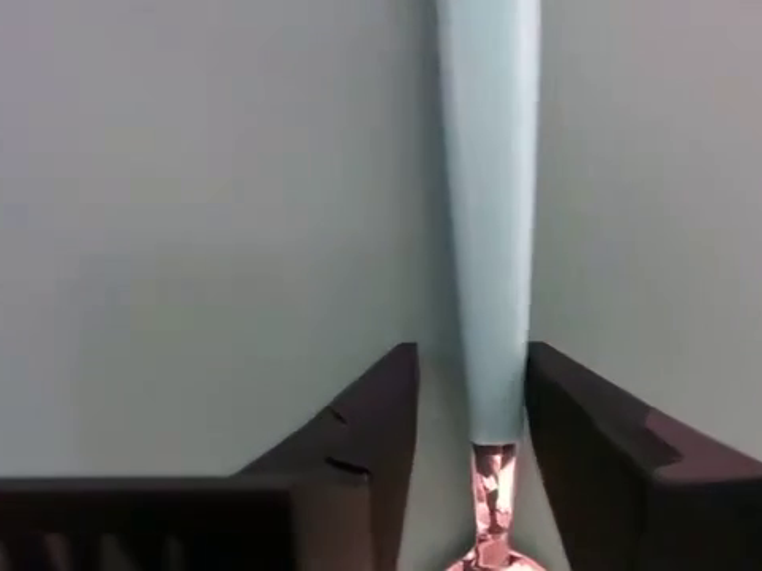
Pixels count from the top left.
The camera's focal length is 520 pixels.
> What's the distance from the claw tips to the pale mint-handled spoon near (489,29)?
65 mm
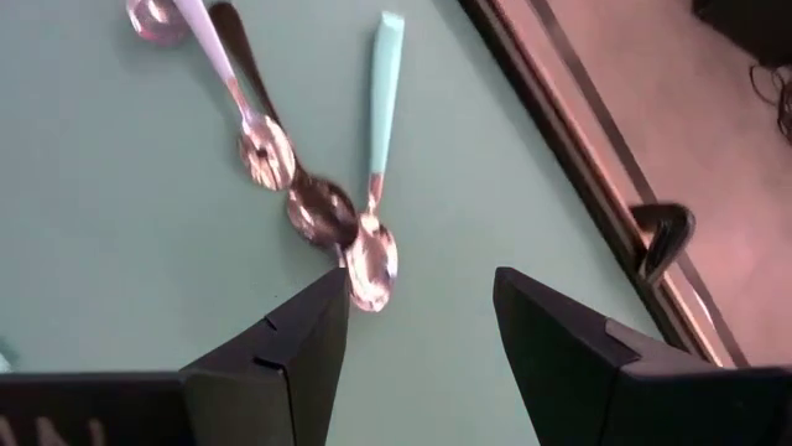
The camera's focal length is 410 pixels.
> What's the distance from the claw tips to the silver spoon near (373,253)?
145 mm
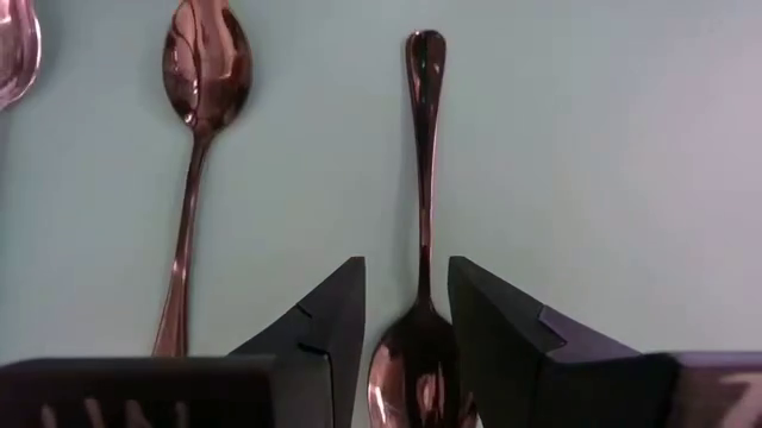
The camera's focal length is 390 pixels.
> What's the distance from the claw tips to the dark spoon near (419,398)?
54 mm
